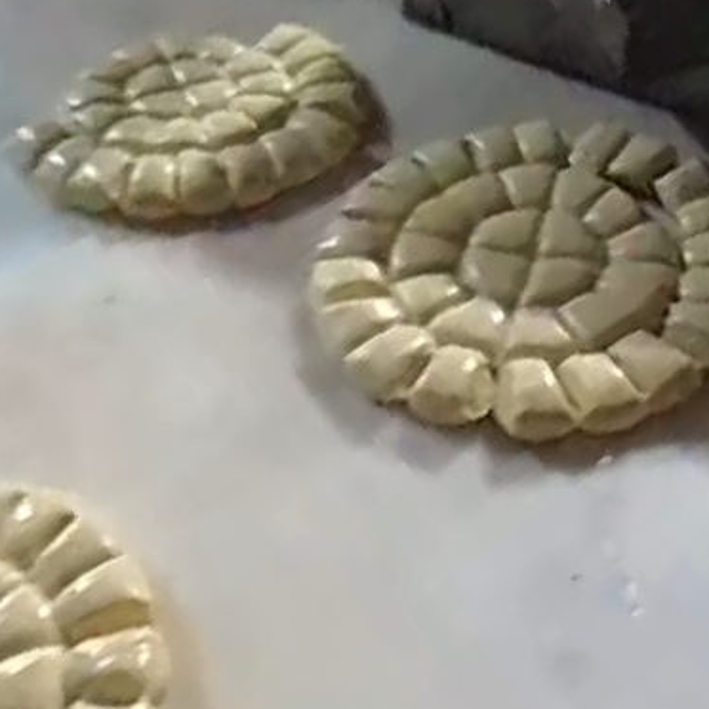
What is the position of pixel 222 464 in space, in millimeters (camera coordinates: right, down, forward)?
(-80, 65, 748)

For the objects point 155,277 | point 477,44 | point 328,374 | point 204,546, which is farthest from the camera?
point 477,44

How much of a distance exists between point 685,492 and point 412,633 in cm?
18.0

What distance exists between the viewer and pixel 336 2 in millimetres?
1117

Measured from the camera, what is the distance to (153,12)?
1.128 m

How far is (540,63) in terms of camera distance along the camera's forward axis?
103.0cm

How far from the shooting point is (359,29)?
1116mm

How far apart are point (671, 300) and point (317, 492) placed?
26.8 centimetres

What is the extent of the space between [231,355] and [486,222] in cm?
20.9

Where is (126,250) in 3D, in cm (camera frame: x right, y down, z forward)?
(-16.5, -7.6, 88.9)

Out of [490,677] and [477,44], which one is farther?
[477,44]

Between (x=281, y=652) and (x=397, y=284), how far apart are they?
272mm

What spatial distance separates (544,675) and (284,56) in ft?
1.952

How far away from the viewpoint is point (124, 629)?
65.5cm

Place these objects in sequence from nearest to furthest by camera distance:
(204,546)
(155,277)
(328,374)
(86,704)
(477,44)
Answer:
(86,704) < (204,546) < (328,374) < (155,277) < (477,44)

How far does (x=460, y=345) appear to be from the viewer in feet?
2.549

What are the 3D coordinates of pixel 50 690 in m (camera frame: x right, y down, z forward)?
(-0.151, 0.167, 0.630)

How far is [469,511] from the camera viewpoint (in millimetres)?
709

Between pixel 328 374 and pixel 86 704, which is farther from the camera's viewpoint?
pixel 328 374

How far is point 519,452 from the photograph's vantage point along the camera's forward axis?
74.2 centimetres

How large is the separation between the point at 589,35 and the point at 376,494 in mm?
484

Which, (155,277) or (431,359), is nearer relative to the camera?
(431,359)

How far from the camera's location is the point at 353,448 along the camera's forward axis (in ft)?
2.454
